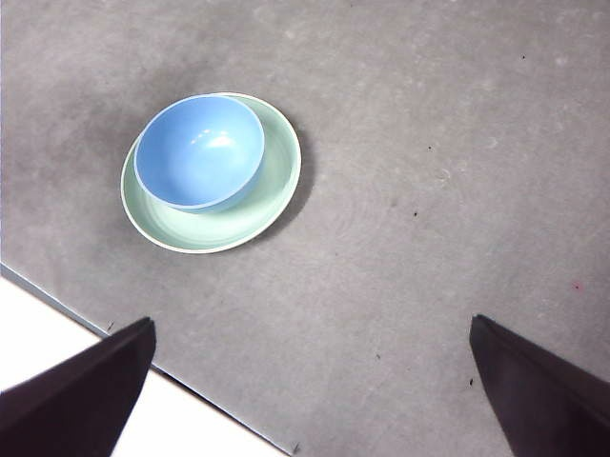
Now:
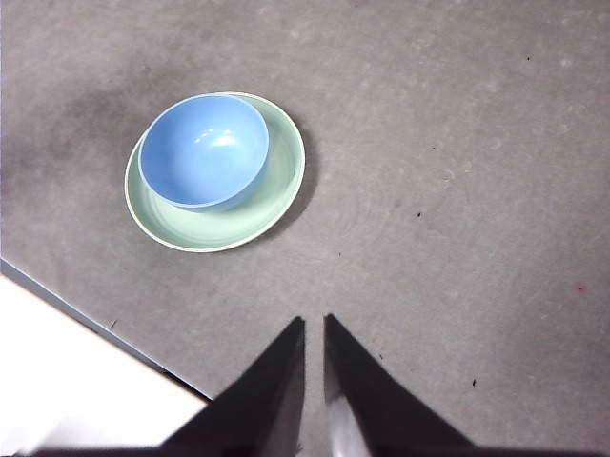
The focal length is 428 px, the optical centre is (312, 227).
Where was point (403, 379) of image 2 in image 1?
[401, 378]
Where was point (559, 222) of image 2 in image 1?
[556, 220]
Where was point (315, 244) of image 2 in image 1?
[312, 244]
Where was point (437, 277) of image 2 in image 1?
[434, 276]
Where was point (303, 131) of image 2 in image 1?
[299, 132]
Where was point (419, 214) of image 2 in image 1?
[416, 214]
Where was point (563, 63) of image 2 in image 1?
[558, 61]
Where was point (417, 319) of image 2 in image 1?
[414, 318]
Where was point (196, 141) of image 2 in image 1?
[192, 142]
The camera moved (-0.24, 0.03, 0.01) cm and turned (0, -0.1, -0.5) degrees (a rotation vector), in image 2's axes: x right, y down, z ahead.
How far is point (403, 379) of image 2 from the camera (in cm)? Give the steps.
Same point in image 1: (401, 378)
Lens distortion: small
With the camera's turn undone = (401, 378) rotated by (0, 0.1, 0.5) degrees = (400, 379)
Shift in x = 400 - 403 = -3 px, too small to triangulate
Estimated depth ~ 38.5 cm
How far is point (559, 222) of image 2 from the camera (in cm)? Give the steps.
Same point in image 1: (556, 220)
Lens distortion: small
With the camera's turn undone = (556, 220) rotated by (0, 0.1, 0.5) degrees = (557, 222)
Shift in x = 557 - 559 = -2 px, too small to triangulate
Estimated depth ~ 42.4 cm
